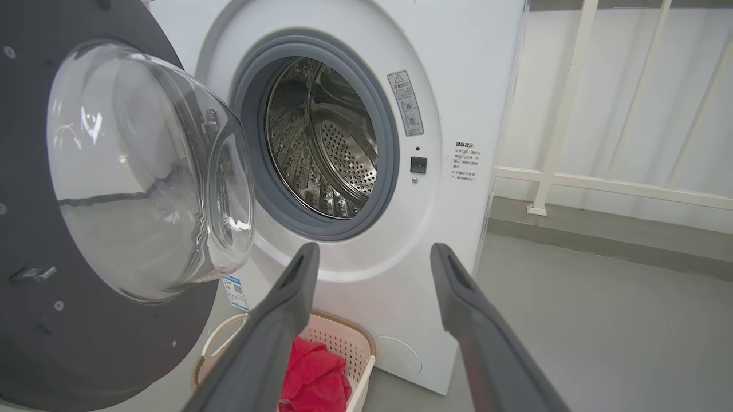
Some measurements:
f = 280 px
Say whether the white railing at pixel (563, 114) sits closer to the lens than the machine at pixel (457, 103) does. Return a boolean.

False

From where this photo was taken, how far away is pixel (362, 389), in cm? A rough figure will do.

43 cm.

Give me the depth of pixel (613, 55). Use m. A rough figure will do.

0.92 m.

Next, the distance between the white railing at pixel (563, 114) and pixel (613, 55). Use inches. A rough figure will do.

9 in.

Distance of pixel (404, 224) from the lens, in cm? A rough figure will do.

44 cm.

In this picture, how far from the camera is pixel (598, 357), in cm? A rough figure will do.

65 cm.

